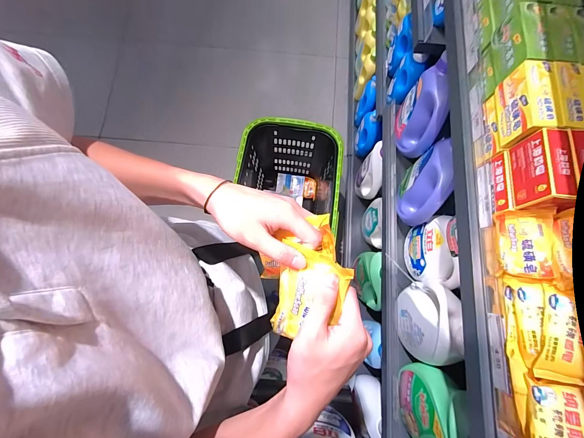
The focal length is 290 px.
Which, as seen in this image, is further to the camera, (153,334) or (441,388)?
(441,388)

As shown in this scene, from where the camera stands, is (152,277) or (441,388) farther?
(441,388)

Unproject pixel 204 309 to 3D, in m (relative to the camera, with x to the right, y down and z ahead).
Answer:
(-0.094, 0.097, 0.310)

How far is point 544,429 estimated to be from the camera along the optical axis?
1.083 ft

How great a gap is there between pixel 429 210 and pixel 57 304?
2.380ft

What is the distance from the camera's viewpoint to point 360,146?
50.29 inches

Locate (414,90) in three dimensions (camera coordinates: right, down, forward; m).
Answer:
(0.348, -0.367, 0.826)

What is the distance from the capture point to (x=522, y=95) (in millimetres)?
396

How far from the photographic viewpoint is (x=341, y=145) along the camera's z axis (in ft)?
3.422

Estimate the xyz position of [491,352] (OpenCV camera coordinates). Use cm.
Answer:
(28.8, 19.3, 42.0)

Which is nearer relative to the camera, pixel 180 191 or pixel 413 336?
pixel 180 191

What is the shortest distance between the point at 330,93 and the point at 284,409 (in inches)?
68.89

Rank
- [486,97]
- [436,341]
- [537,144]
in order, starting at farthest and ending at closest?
[436,341] → [486,97] → [537,144]

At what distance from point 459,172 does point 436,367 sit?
1.509 ft

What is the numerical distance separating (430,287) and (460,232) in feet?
0.509

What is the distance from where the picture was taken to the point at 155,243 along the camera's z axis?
0.276 m

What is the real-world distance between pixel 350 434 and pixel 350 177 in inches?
39.08

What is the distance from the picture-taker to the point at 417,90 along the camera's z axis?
787mm

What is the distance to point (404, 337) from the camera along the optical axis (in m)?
0.758

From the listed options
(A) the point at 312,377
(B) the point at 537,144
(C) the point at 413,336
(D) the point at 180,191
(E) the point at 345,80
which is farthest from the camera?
(E) the point at 345,80

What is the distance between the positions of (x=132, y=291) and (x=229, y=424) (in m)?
0.173

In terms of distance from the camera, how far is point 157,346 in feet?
0.849

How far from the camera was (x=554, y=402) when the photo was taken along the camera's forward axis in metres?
0.338
